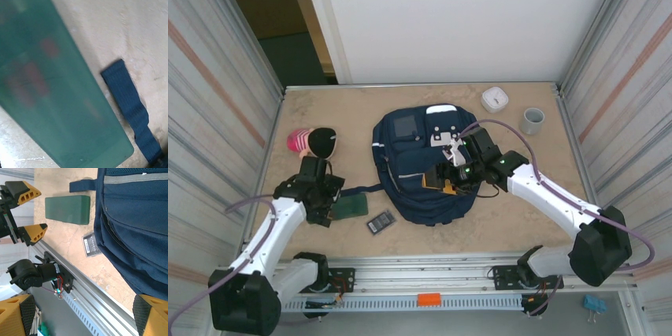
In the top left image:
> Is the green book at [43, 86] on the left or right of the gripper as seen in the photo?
left
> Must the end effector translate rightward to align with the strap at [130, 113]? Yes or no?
yes
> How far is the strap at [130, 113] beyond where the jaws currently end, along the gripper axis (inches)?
roughly 3.7 inches
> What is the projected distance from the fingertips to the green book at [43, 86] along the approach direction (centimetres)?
roughly 6.1 centimetres
